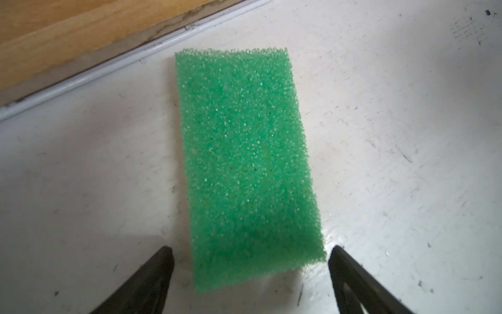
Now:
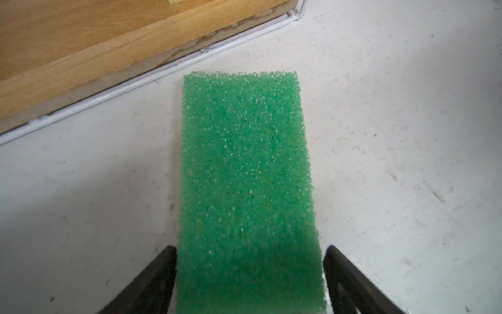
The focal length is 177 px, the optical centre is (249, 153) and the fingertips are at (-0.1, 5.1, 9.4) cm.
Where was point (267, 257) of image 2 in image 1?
[273, 222]
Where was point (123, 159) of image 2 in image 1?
[114, 145]
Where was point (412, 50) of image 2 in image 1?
[384, 28]
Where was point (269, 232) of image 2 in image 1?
[273, 200]
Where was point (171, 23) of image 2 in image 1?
out of view
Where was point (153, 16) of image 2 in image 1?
out of view
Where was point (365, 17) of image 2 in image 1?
out of view
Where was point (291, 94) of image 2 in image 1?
[284, 71]
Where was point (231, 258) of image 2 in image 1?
[240, 227]
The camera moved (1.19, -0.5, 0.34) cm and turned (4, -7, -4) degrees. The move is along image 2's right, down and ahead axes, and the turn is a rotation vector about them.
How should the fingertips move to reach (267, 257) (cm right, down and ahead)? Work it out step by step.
Same point in image 1: (273, 222)
Lens distortion: small
Without the rotation = (273, 222) rotated by (-4, 7, 4) degrees = (291, 241)
Disparity in x = 291 - 267 = 24 px
Pixels from centre = 291 - 249 = 42 px
Depth = (focal length * move right - pixels from centre * move ahead) / disparity = (177 * 1.19 - 42 * 0.34) / 24 = (210.63 - 14.28) / 24 = 196.35 / 24 = 8.2 cm
Right of the camera ~ 0.8 cm
Down from the camera ~ 4.6 cm
Offset = (right, down, depth) - fingertips = (0.8, 4.6, 8.2) - (-0.1, 5.1, 9.4) = (0.9, -0.5, -1.2) cm
Would the fingertips close on that exact spot? maybe
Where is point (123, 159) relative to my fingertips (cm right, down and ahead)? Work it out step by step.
Same point in image 1: (114, 145)
Lens distortion: small
Without the rotation = (114, 145) rotated by (-4, 7, 4) degrees = (146, 150)
Disparity in x = 146 - 123 = 23 px
Pixels from centre = 146 - 249 = -103 px
Depth = (focal length * move right - pixels from centre * move ahead) / disparity = (177 * 1.19 - (-103) * 0.34) / 23 = (210.63 - (-35.02)) / 23 = 245.65 / 23 = 10.7 cm
Right of the camera = (x - centre x) * depth / focal length = (123 - 249) * 10.7 / 177 = -7.6 cm
Down from the camera = (y - centre y) * depth / focal length = (159 - 153) * 10.7 / 177 = 0.4 cm
Offset = (right, down, depth) - fingertips = (-7.6, 0.4, 10.7) - (-0.1, 5.1, 9.4) = (-7.5, -4.7, 1.3) cm
Would the fingertips close on that exact spot? no
